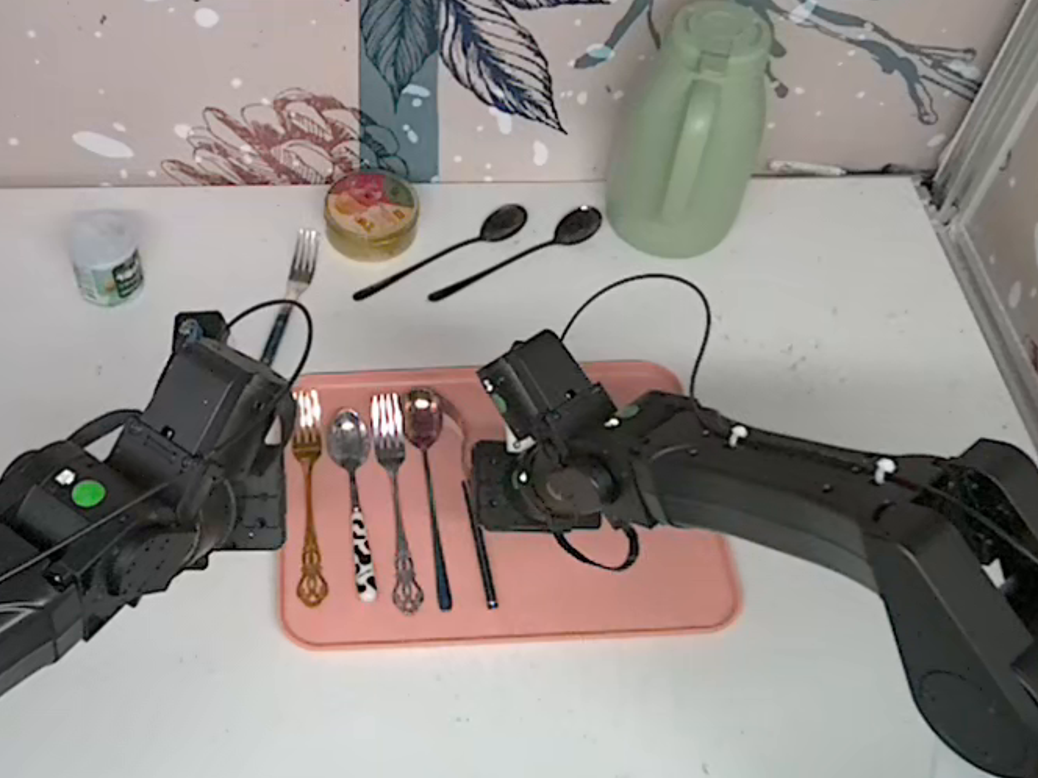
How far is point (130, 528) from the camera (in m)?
0.522
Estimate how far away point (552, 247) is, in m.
1.189
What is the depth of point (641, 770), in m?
0.853
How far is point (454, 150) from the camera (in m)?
1.247
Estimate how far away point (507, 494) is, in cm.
86.4
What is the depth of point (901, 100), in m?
1.230
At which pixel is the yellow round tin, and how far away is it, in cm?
(371, 216), 117.0 cm
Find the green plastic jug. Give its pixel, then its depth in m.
(683, 158), 1.022 m
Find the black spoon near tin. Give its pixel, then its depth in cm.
(508, 219), 120.3 cm
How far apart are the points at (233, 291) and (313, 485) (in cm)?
24.1
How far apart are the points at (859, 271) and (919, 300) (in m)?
0.064
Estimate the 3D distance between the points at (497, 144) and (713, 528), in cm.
66.5
